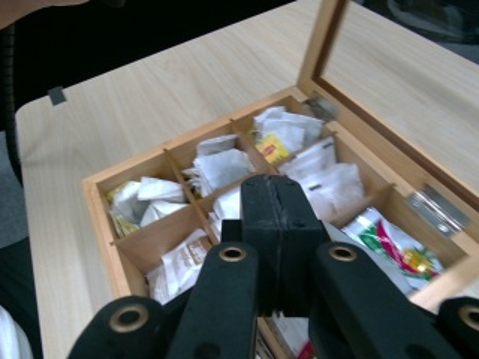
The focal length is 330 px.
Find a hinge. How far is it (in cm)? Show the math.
Pixel: (445, 217)
Edge pixels: (428, 220), (447, 200)
Size in pixels = √((447 - 428)² + (220 - 200)²) = 28 px
Actual size ≈ 1.9 cm
Depth = focal length × actual size / size in pixels = 330 × 1.9 / 28 = 22.4 cm
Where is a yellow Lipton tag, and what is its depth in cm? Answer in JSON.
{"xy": [271, 147], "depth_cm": 30.4}
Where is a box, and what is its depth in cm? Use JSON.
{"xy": [452, 150], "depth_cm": 35.7}
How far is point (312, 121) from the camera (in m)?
0.30
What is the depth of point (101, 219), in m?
0.26
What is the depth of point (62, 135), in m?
0.45
